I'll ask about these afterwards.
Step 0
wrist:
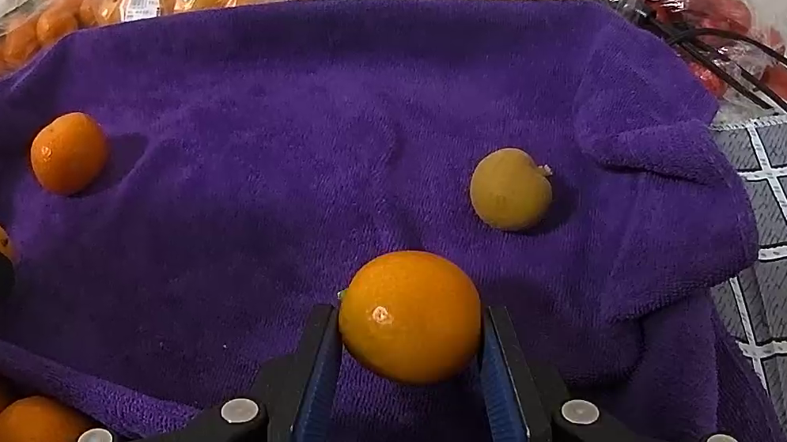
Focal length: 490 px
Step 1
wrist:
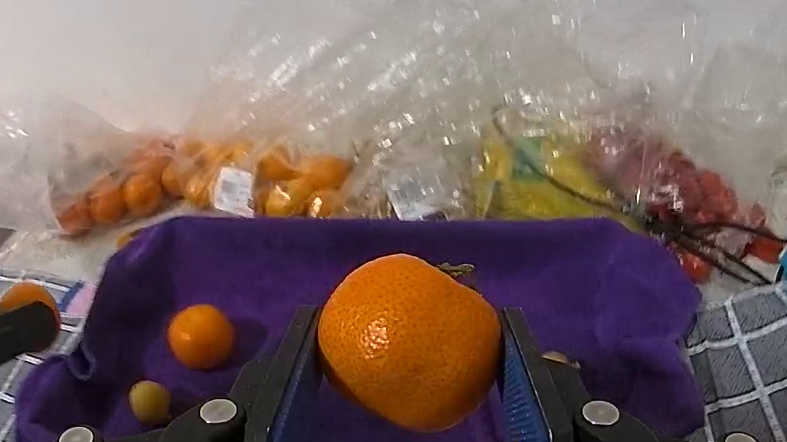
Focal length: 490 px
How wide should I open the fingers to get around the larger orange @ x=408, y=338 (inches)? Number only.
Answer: 1.6
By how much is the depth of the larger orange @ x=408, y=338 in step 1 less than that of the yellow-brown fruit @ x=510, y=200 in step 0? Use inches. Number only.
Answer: 2.2
